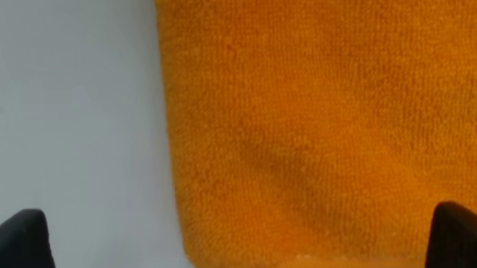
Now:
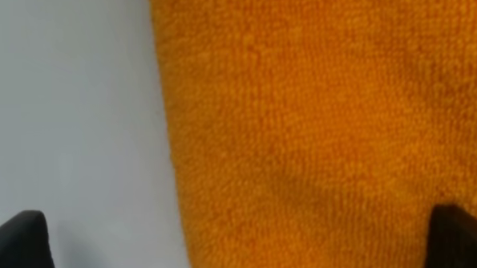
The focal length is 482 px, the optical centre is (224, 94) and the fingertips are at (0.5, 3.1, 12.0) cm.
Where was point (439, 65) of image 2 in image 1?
[363, 66]
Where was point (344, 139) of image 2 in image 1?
[294, 117]
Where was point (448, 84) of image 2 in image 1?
[370, 80]
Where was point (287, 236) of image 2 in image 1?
[251, 193]
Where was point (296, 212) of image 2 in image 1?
[258, 174]
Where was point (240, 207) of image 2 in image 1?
[216, 168]
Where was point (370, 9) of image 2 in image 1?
[317, 24]
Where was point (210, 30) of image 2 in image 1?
[201, 32]
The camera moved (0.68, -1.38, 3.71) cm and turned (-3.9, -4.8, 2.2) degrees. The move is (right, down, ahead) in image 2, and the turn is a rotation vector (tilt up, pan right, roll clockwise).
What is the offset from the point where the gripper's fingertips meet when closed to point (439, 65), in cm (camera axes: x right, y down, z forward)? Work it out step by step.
Match in image 1: (363, 66)
Lens distortion: small
Corrected for the turn = (363, 66) rotated by (3.9, 4.8, -2.2) degrees = (407, 25)
Disparity in y = 25 - 65 = -40 px
Pixels from centre = 25 - 94 = -69 px
Depth = (focal length × move down - pixels from centre × move ahead) / disparity = (482 × (-1.38) - (-69) × 3.71) / (-40) = (-665.16 - (-255.99)) / (-40) = -409.17 / (-40) = 10.2 cm
Right of the camera = (x - centre x) × depth / focal length = (439 - 224) × 10.2 / 482 = 4.5 cm
Down from the camera = (y - centre y) × depth / focal length = (65 - 94) × 10.2 / 482 = -0.6 cm
From the fingertips = (right, down, depth) - fingertips = (4.5, -0.6, 10.2) - (0.5, 3.1, 12.0) = (4.0, -3.7, -1.8) cm
If I closed now, would that point be between the fingertips? no
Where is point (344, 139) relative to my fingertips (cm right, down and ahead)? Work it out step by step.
Match in image 1: (294, 117)
Lens distortion: small
Corrected for the turn = (294, 117) rotated by (3.9, 4.8, -2.2) degrees = (336, 81)
Disparity in y = 81 - 139 = -58 px
Pixels from centre = 81 - 94 = -13 px
Depth = (focal length × move down - pixels from centre × move ahead) / disparity = (482 × (-1.38) - (-13) × 3.71) / (-58) = (-665.16 - (-48.23)) / (-58) = -616.93 / (-58) = 10.6 cm
Right of the camera = (x - centre x) × depth / focal length = (344 - 224) × 10.6 / 482 = 2.6 cm
Down from the camera = (y - centre y) × depth / focal length = (139 - 94) × 10.6 / 482 = 1.0 cm
From the fingertips = (right, down, depth) - fingertips = (2.6, 1.0, 10.6) - (0.5, 3.1, 12.0) = (2.1, -2.1, -1.4) cm
If I closed now, would that point be between the fingertips? no
